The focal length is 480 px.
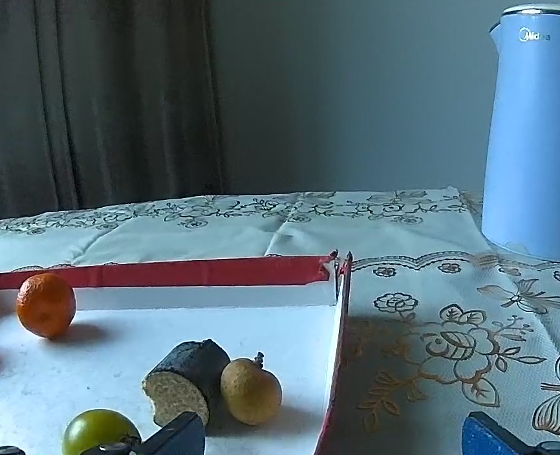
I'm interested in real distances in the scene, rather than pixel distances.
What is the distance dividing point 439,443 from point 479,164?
0.979 meters

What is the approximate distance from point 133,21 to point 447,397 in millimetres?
1225

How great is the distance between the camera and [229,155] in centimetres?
138.2

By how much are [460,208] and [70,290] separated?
1.339 feet

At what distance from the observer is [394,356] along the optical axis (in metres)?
0.259

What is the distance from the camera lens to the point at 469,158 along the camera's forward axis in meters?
1.063

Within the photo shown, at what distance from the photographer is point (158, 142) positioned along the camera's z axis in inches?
49.65

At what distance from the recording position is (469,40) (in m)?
0.986

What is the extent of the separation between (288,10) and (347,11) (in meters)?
0.163

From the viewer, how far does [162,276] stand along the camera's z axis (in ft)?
1.095

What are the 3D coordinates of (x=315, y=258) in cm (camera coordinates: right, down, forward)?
(2.3, 2.0, 31.5)

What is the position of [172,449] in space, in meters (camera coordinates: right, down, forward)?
(-0.027, 0.051, 0.104)

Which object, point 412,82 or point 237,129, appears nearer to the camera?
point 412,82

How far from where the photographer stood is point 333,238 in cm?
45.9

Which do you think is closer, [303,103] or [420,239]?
[420,239]

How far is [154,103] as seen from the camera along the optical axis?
1234 mm

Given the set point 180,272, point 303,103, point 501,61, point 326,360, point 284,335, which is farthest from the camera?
point 303,103

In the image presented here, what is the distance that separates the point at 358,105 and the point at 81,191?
2.229 feet

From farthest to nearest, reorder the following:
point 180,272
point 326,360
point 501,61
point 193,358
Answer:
1. point 501,61
2. point 180,272
3. point 326,360
4. point 193,358

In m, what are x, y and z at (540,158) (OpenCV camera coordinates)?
(0.219, -0.066, 0.370)

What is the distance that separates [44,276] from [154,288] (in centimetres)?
8.1

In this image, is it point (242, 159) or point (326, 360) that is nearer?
point (326, 360)

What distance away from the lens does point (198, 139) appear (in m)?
1.371
